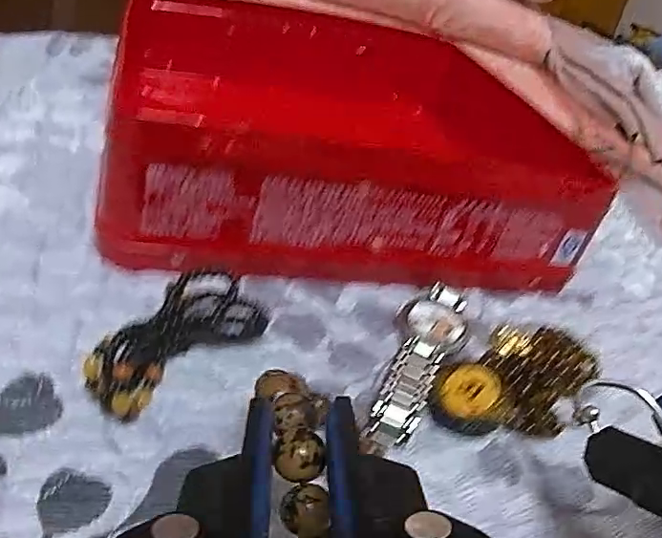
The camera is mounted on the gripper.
Of the spot at (565, 249) and the spot at (132, 239), nearest the camera position is the spot at (132, 239).
A straight line from the spot at (565, 249) to the spot at (163, 391) would be 20.8 cm long.
The spot at (59, 483) sits 14.6 cm from the camera.
From the viewpoint of this photo, the spot at (561, 78) is 100.3 cm away.
The z-distance from the camera to the spot at (163, 391) is 18.4 cm.
Of the spot at (448, 434) and the spot at (195, 62), the one with the larger depth is the spot at (195, 62).
The actual distance between the spot at (448, 434) and the spot at (561, 78) is close to 98.2 cm.
The actual distance between the spot at (59, 483) and the spot at (132, 239) is close to 10.2 cm.
